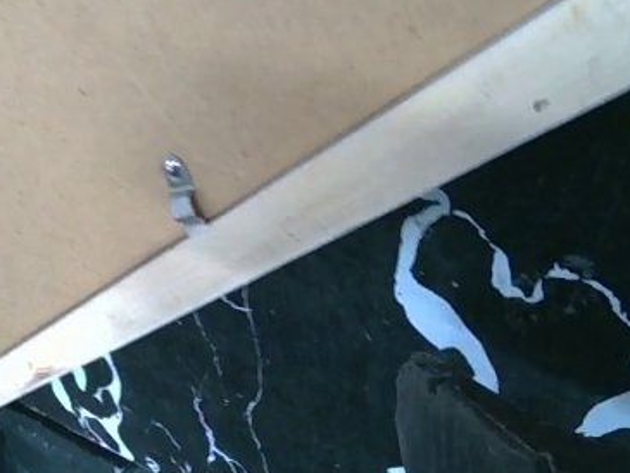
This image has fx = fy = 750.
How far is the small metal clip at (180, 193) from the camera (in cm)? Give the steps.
Physical size ≈ 2.0 cm
Edge pixels: (167, 156), (194, 232)
Size in pixels = √((194 − 167)² + (232 − 156)²) = 81 px
Distance from the camera = focal length × physical size ÷ size in pixels = 750 × 2.0 ÷ 81 = 18.5 cm
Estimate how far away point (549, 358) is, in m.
0.153
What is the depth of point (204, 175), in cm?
17.7
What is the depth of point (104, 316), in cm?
21.3
